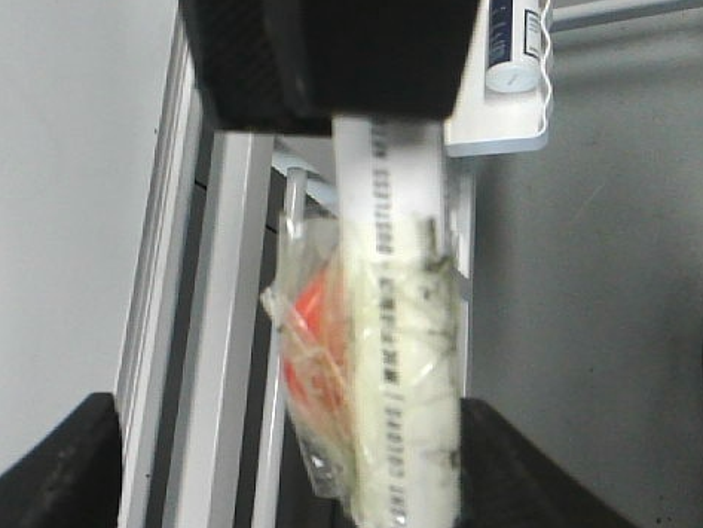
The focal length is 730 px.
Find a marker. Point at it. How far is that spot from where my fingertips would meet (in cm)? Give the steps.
Where the fingertips would meet: pixel (282, 448), depth: about 11.6 cm
Marker: pixel (402, 405), depth: about 9.8 cm
Forward = object depth - fingertip depth = 9.8 - 11.6 = -1.8 cm
Right of the fingertips: about 1.6 cm
Down from the fingertips: about -1.1 cm
Distance = sqrt(forward^2 + right^2 + down^2) = sqrt((-1.8)^2 + 1.6^2 + (-1.1)^2) = 2.6 cm
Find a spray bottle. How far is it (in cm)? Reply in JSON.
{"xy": [509, 33], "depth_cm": 56.3}
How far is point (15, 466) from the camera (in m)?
0.090
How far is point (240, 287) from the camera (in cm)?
28.5
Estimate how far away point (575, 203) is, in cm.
99.1
